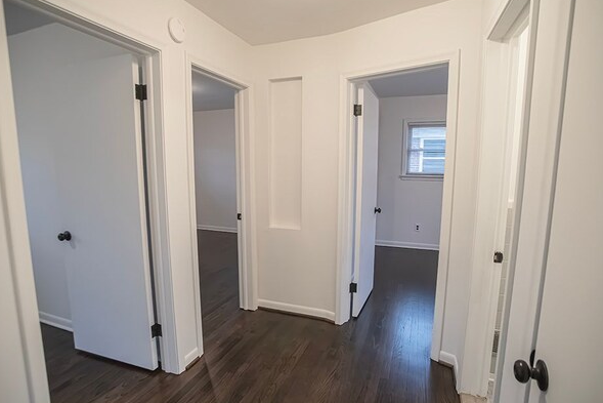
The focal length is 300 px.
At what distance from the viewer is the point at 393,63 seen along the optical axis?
213cm

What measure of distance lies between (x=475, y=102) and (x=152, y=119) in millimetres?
1980

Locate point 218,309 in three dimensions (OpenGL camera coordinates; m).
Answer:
(-0.83, -1.07, -2.93)

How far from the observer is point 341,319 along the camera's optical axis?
2601 millimetres

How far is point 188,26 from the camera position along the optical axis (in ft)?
6.41

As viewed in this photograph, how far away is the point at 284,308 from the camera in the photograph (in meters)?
2.84

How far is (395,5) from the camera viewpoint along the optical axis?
1975 mm

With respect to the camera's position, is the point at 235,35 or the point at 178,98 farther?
the point at 235,35

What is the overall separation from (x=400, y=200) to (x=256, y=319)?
333cm

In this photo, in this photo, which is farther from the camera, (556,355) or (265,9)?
(265,9)

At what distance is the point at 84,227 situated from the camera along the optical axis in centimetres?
200

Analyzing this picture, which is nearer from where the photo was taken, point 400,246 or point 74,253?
point 74,253

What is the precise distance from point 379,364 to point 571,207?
183 cm

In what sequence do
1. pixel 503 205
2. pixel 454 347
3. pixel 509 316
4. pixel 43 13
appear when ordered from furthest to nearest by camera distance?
pixel 454 347 → pixel 503 205 → pixel 43 13 → pixel 509 316

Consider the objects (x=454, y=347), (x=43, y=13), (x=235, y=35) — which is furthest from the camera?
(x=235, y=35)

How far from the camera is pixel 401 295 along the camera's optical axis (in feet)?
10.5

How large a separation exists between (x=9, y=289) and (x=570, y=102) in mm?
1800

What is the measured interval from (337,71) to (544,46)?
1.77 metres

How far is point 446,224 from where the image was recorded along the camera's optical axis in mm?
1996

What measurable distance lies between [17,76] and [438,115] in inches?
196

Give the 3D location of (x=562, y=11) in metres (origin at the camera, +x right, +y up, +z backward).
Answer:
(0.63, 0.45, -0.71)

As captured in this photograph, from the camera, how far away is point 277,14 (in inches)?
83.1

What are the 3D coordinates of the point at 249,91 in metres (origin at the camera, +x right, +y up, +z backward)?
(-0.46, 0.97, -2.63)
